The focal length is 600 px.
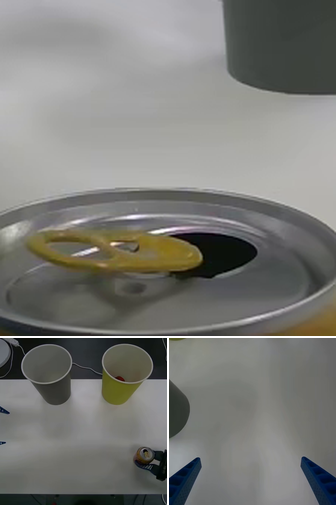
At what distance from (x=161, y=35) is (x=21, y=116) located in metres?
0.276

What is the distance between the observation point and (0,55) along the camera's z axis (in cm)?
70.1

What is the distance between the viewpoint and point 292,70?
53.5 cm

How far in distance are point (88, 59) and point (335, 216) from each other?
1.299 feet

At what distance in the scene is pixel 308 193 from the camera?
37.9cm

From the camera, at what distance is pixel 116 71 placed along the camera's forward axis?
0.629 metres

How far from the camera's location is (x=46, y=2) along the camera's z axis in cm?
95.2

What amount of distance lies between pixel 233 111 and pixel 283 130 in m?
0.057

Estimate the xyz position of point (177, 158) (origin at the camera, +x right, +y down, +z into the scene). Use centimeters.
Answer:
(0.7, -0.6, 43.6)

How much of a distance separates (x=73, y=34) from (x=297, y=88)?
34.2 centimetres

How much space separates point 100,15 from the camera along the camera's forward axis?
0.855 metres

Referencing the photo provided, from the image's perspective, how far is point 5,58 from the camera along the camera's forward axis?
27.09 inches

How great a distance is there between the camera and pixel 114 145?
1.510 ft

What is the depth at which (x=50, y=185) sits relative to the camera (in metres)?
0.401

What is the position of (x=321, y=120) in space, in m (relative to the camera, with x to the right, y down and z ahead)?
(0.120, -0.035, 0.485)

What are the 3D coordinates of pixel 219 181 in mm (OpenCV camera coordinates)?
(34, 10, 400)
